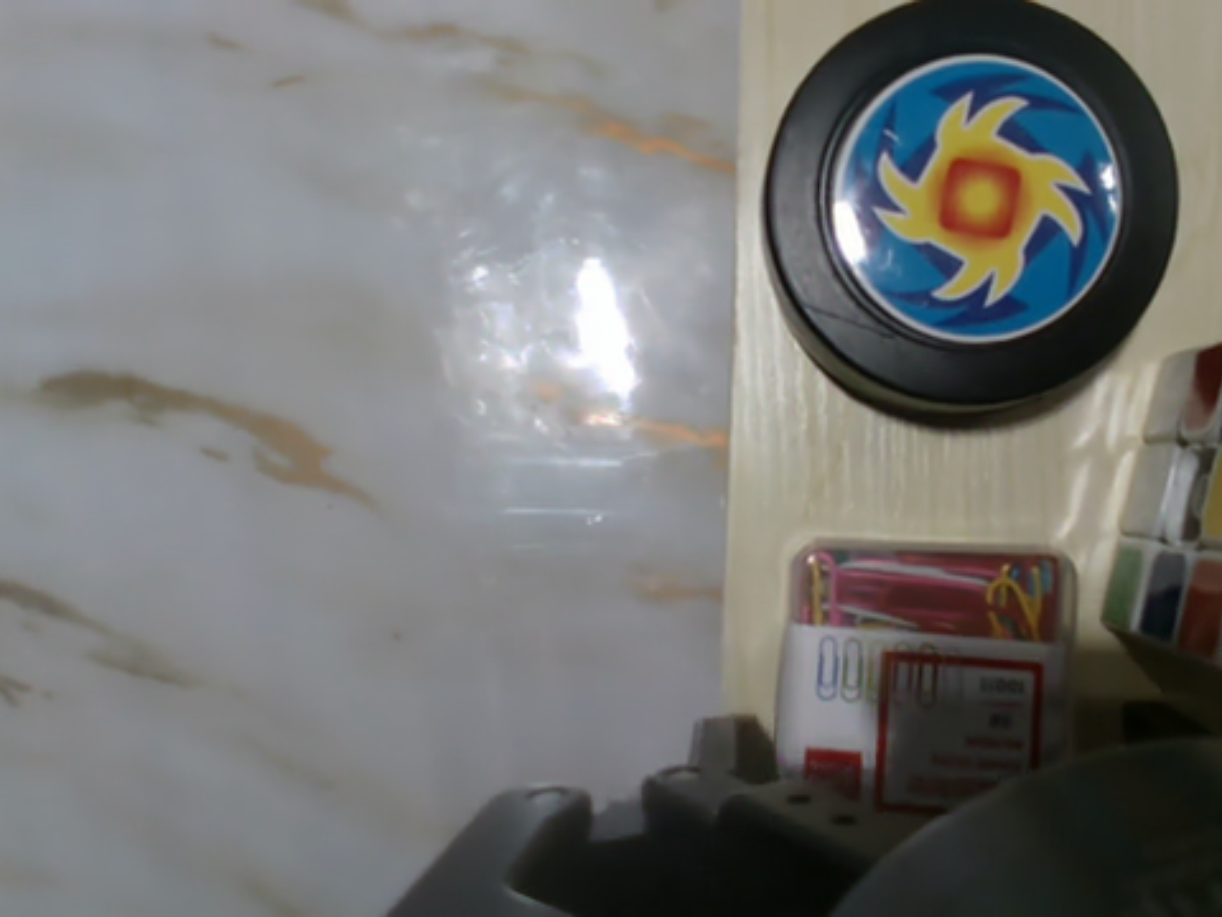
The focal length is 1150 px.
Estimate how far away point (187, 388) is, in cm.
36.2
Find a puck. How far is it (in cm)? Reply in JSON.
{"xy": [971, 187], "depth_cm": 20.0}
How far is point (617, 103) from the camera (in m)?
0.36
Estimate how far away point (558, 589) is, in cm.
36.1
